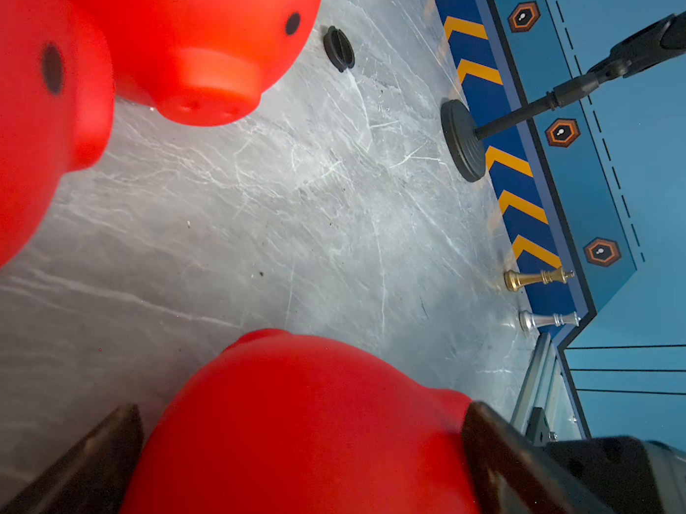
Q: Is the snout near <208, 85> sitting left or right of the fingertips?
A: Left
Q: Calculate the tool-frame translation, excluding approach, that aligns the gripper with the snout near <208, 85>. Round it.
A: Left by 3 centimetres, then up by 8 centimetres
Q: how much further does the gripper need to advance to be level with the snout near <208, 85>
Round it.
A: 5 centimetres
